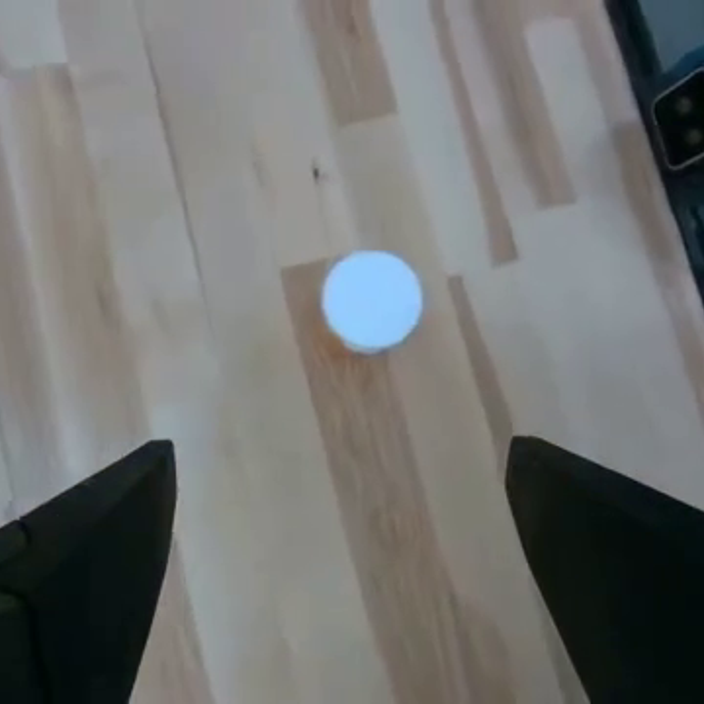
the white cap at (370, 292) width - 45 millimetres
